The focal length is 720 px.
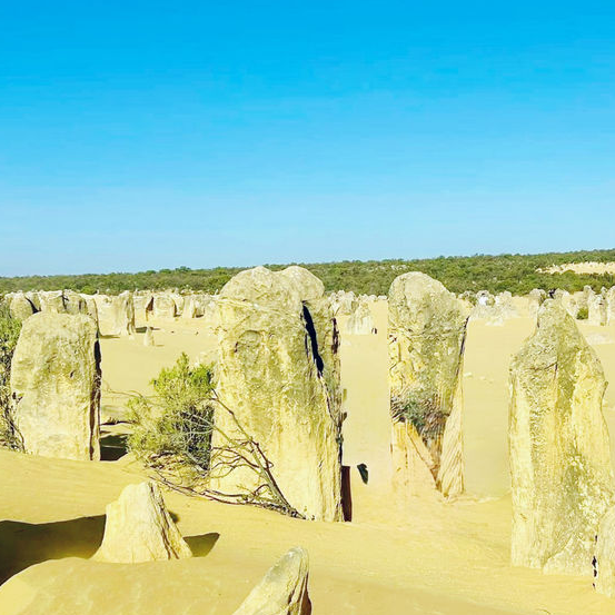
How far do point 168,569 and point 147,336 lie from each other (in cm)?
1750

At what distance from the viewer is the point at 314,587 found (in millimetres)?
5478

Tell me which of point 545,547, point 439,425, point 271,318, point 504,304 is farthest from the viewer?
point 504,304

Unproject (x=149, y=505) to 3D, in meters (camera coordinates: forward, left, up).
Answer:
(5.69, 1.26, -1.58)

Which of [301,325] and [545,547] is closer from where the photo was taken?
[545,547]

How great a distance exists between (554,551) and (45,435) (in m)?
6.51

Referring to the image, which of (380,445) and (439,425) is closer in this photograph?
(439,425)

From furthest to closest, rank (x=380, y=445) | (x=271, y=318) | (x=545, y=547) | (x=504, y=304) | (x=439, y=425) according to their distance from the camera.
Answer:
(x=504, y=304) → (x=380, y=445) → (x=439, y=425) → (x=271, y=318) → (x=545, y=547)

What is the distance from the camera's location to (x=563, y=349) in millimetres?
6387

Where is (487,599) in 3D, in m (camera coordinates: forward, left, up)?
(5.71, -1.46, -2.37)

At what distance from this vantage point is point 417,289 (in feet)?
32.1

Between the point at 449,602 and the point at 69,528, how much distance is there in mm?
3541

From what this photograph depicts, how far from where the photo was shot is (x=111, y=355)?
20062mm

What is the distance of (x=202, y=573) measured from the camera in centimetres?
544

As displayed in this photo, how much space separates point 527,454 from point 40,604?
163 inches

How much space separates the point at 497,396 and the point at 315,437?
31.2 ft

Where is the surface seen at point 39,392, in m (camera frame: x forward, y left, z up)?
(9.37, 3.49, -1.10)

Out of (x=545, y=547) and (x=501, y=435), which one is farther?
(x=501, y=435)

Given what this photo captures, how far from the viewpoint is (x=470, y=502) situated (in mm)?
9368

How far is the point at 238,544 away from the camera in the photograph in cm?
672

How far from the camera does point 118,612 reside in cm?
481

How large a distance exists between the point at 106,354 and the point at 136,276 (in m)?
58.4

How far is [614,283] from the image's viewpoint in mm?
45131
